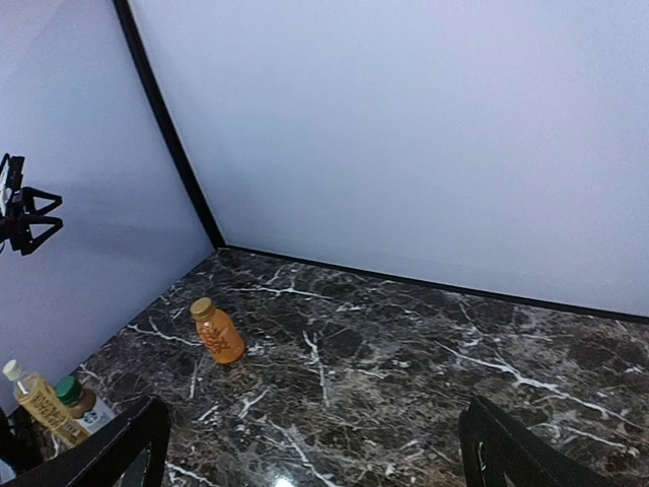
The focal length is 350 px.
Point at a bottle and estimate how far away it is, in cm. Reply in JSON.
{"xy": [219, 335], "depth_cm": 54.5}
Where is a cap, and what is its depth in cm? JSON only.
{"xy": [68, 388], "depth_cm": 35.8}
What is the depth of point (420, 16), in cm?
38.0
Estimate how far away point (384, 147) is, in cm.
53.4
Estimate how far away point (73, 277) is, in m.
0.698
